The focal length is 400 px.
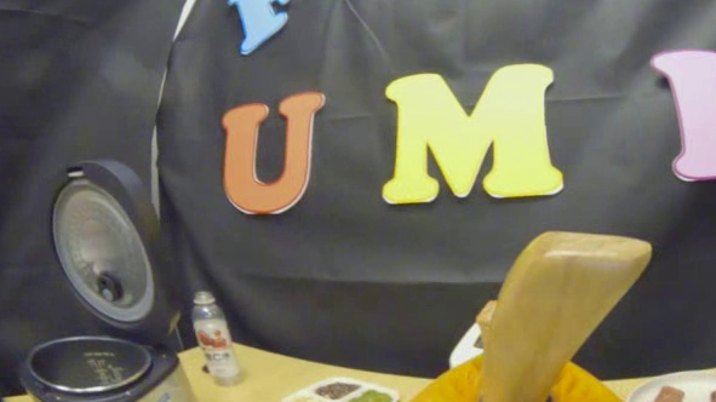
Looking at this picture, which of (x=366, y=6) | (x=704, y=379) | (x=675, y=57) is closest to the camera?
(x=704, y=379)

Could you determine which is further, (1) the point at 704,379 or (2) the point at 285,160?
(2) the point at 285,160

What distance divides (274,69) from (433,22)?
0.428 meters

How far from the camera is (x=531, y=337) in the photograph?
7.9cm

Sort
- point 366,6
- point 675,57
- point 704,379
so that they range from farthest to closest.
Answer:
point 366,6, point 675,57, point 704,379

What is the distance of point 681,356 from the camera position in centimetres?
49.7

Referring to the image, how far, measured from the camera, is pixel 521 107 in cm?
71.1

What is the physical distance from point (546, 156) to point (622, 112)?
183 mm

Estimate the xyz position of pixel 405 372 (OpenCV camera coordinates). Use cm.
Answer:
(7.3, 40.8, 75.6)

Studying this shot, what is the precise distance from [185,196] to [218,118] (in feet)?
0.845

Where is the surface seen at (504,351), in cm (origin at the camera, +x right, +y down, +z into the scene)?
(3.3, 4.2, 8.4)

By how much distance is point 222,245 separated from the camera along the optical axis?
3.197 ft

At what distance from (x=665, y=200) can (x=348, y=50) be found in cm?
78.7

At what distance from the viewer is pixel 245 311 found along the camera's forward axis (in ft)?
3.060

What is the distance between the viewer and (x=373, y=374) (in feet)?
2.265

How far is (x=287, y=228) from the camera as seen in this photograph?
89.4cm

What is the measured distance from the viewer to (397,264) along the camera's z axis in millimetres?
780

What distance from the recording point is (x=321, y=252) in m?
0.852

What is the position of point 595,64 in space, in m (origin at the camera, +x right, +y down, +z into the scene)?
(0.455, -0.325, 0.638)

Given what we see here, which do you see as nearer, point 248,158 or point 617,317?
point 617,317

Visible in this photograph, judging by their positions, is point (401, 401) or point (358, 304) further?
point (358, 304)

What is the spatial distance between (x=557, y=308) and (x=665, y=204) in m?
0.679

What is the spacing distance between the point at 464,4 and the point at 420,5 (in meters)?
0.107
